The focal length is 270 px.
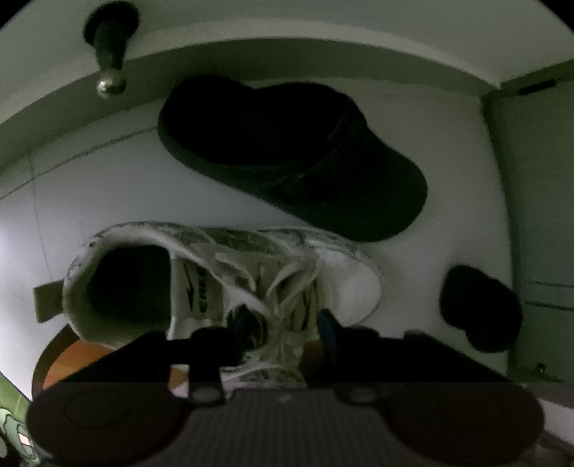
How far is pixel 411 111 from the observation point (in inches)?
12.61

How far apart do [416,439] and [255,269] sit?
0.395ft

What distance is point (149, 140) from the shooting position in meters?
0.214

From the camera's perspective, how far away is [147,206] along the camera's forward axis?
0.217 m

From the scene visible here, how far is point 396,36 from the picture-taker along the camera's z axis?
210 millimetres

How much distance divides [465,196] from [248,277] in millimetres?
401

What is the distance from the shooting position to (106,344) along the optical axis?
131 mm

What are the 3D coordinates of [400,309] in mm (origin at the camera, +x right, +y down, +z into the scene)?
(144, 74, 318)

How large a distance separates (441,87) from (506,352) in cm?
62.8

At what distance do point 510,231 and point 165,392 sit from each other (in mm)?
653

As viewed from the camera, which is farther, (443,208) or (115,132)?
(443,208)

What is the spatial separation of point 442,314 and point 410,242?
0.437 ft

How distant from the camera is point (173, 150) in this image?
205 mm

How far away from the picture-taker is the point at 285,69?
237mm

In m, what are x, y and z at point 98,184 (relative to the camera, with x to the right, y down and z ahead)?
(-0.177, -0.063, 0.199)

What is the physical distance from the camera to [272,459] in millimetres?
41

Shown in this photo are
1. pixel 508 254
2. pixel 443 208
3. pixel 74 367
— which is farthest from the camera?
pixel 508 254

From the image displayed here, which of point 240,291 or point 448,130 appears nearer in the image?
point 240,291

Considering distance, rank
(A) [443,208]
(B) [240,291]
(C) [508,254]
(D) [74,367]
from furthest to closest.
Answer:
(C) [508,254], (A) [443,208], (D) [74,367], (B) [240,291]

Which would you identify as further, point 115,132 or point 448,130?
point 448,130

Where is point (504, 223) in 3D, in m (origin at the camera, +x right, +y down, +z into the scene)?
(0.460, -0.060, 0.430)

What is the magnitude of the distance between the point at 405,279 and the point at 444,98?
32.9 cm

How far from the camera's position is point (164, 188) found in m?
0.221
